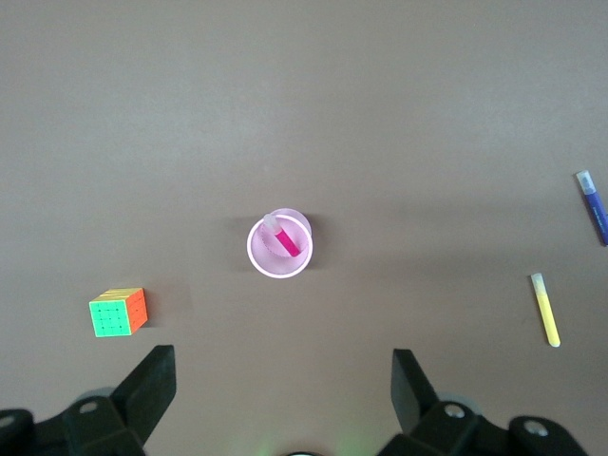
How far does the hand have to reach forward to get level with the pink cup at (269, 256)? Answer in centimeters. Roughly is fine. 41
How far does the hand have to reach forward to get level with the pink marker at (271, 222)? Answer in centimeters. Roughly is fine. 33
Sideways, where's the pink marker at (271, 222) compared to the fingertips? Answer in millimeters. left 37
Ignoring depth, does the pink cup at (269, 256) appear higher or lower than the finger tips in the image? higher
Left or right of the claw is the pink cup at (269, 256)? left
